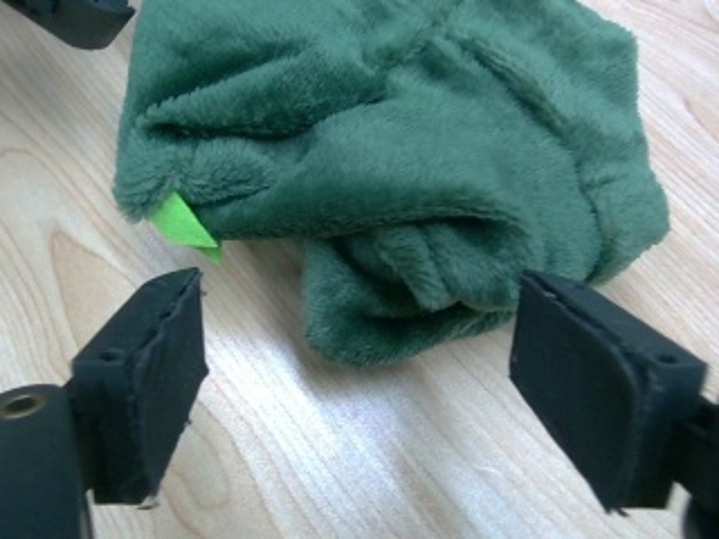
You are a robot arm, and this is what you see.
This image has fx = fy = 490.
Straight-line distance, the bright green tag @ x=183, y=225 to the point at x=490, y=432? Tell me briefly.
About 10.1 centimetres.
What depth would a depth sensor at the camera report for the point at x=149, y=243? Answer in a sentence.
The camera is 15.4 centimetres from the point at x=149, y=243.
How far is the bright green tag @ x=183, y=225 from where the picture was taken? Tell me briefly.
11.8 centimetres or so.
Give me the direct distance from the point at x=463, y=322 to the point at x=140, y=144. Tell me briefly.
approx 9.2 centimetres
Guess how far the point at x=533, y=490 is from the lens. Tell me briefly.
Looks like 13.5 centimetres.
Is the point at x=463, y=322 nearer than 6 centimetres to the camera or not? (yes/no)
No.
